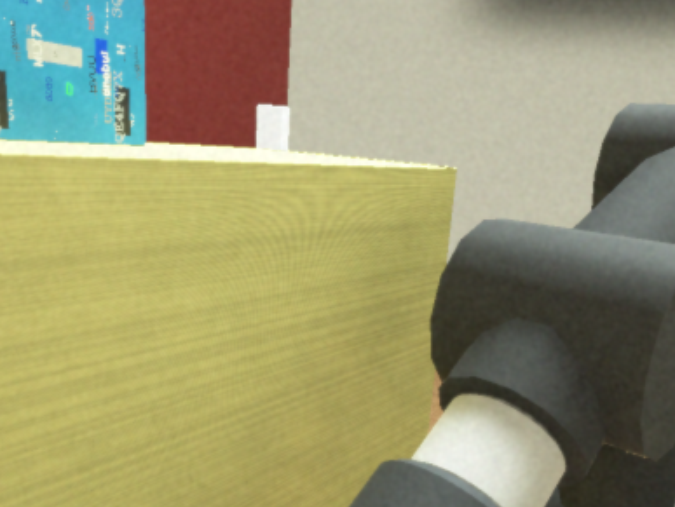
1. What's the z-distance of pixel column 126, row 504 from the camera?
1: 0.132 m
2: 0.282 m
2
2. Is pixel column 204, row 342 further away from the camera than pixel column 428, row 223?
1: No
2: Yes
1
3. What's the spatial distance between pixel column 422, row 199 and pixel column 204, row 342?
1: 0.115 m
2: 0.188 m
2
4. How far away from the viewer does pixel column 422, row 199 sit?
1: 0.288 m
2: 0.437 m
3: 0.190 m
2
5. How far from the camera would you say pixel column 20, row 135 is?
1: 0.335 m
2: 0.088 m
3: 0.045 m
4: 0.172 m
1
6. Pixel column 623, row 121 and pixel column 639, row 324: which is further from the camera?
1: pixel column 623, row 121
2: pixel column 639, row 324
1
7. Report the point-to-point distance between pixel column 639, row 324 and pixel column 623, row 121.
1: 0.227 m
2: 0.126 m
3: 0.410 m
1
